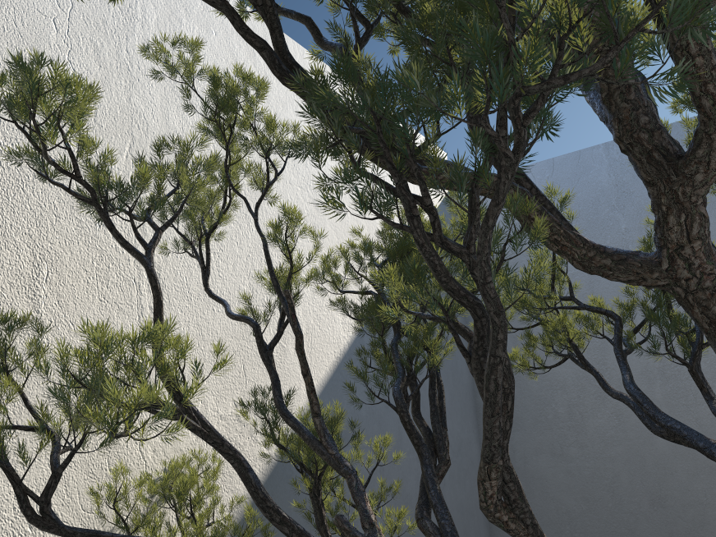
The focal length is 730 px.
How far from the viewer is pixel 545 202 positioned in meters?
1.50

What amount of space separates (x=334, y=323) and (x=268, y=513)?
204 centimetres

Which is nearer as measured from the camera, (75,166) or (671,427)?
(75,166)

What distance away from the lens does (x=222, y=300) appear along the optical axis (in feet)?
6.71

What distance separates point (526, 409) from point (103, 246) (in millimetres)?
2975

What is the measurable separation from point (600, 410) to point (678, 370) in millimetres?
479

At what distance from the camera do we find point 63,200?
2202mm

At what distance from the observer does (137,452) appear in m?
2.22

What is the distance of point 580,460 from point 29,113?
12.2 feet

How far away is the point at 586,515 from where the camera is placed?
413 centimetres

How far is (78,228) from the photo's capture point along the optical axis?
7.29ft

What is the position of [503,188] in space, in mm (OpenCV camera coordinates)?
(179, -98, 911)

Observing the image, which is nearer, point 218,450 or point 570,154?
point 218,450

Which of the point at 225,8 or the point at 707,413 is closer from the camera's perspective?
the point at 225,8

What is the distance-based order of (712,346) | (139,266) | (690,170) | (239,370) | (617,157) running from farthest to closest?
(617,157) > (239,370) > (139,266) > (712,346) > (690,170)

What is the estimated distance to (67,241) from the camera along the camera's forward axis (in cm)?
218

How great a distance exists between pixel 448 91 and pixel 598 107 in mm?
738

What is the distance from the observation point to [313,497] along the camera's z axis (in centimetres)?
194

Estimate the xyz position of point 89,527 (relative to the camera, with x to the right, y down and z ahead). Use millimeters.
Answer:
(-768, 740, 2007)

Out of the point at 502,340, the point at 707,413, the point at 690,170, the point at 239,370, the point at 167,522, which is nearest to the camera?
the point at 502,340

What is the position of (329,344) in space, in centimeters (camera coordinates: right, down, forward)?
(-13, 35, 329)

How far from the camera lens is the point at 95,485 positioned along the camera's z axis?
6.75 feet

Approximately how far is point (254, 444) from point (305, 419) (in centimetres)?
58
